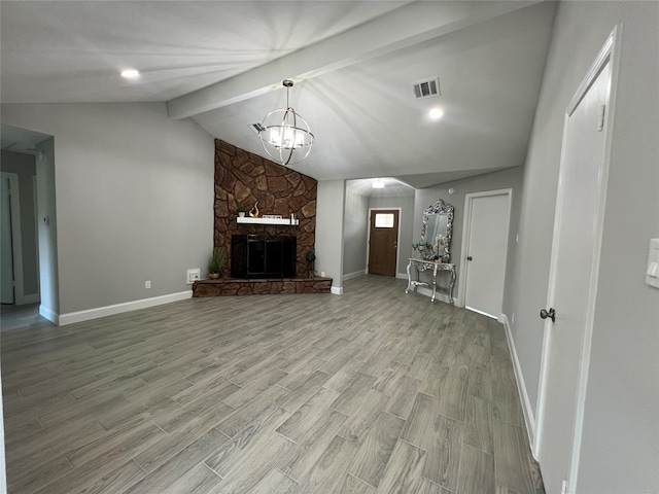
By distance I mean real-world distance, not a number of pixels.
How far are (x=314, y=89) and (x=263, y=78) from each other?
655 millimetres

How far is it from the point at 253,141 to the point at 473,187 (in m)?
3.93

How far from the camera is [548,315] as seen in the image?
5.25 feet

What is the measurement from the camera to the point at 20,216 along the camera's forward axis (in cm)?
429

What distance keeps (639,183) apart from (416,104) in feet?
9.43

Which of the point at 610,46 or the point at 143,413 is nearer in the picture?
the point at 610,46

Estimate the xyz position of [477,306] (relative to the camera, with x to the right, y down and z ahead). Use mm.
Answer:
(2507, 1004, 4754)

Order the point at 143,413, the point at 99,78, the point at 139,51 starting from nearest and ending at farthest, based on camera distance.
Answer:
the point at 143,413 < the point at 139,51 < the point at 99,78

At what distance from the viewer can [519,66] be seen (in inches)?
98.6

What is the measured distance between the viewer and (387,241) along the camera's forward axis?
818 centimetres

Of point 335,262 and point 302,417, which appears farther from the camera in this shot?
point 335,262

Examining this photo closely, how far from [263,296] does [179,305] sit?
1389 mm

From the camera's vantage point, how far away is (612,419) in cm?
81

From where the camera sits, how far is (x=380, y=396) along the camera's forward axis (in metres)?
2.25

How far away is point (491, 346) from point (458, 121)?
270 centimetres

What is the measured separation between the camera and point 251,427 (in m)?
1.86

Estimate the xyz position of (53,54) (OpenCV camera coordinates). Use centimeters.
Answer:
(-206, -144, 209)

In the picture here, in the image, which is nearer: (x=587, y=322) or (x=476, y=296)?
(x=587, y=322)

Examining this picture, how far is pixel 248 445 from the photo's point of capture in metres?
1.72

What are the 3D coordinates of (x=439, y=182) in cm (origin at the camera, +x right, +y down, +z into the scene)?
(216, -127, 552)

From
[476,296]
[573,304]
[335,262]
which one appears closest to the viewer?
[573,304]

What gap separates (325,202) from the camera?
5984mm

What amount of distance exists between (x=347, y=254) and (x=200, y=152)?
169 inches
